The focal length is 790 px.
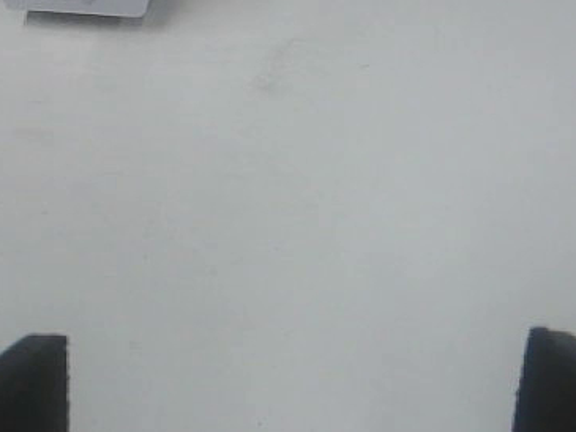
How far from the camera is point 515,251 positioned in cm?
42.3

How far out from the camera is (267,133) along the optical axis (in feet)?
1.548

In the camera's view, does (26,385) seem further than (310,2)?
No

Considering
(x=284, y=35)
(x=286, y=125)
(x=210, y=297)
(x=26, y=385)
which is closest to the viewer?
(x=26, y=385)

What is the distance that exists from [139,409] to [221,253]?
0.092 metres

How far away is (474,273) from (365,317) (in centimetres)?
6.5

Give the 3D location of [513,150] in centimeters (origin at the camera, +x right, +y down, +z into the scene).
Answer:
(13.4, -3.9, 46.7)

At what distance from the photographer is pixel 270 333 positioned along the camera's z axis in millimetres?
392

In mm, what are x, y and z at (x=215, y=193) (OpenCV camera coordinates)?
(-41, -13, 444)

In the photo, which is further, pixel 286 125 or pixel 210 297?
pixel 286 125

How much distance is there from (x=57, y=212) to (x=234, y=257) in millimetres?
103

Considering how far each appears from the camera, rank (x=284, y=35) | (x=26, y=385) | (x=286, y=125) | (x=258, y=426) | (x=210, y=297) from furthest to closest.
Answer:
(x=284, y=35)
(x=286, y=125)
(x=210, y=297)
(x=258, y=426)
(x=26, y=385)

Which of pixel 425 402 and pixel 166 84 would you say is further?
pixel 166 84

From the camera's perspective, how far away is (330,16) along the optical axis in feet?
1.766

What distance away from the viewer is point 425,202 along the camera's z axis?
44.2 cm

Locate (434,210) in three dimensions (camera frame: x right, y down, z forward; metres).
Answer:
(0.082, -0.003, 0.439)

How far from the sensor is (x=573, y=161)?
462 mm

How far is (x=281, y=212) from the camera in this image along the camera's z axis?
0.437 meters

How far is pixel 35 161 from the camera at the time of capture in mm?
457

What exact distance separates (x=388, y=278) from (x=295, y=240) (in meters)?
0.054

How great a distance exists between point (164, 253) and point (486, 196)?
0.182 metres

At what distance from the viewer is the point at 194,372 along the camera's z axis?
1.245 feet

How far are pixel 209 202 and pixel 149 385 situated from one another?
111mm
